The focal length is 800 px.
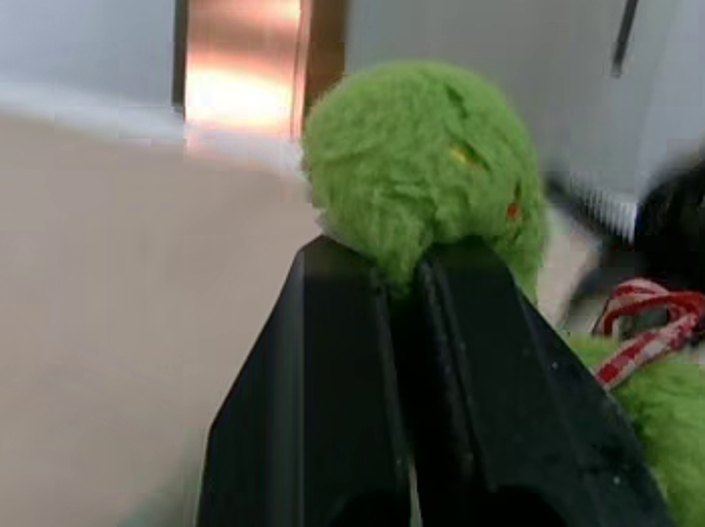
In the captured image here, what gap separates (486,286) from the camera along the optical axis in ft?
0.25

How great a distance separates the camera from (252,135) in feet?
2.62

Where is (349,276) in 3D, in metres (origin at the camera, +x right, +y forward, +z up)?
(0.000, 0.080, -0.001)

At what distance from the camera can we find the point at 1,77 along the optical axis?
842 millimetres

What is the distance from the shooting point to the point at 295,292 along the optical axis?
0.08m

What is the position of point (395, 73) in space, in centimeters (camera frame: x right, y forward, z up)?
(0.5, 9.5, 2.3)

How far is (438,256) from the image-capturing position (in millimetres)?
83

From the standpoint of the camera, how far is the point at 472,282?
0.08 meters

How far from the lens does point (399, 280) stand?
0.278ft

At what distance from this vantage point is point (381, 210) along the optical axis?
0.09 metres

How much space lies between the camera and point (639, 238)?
253 mm
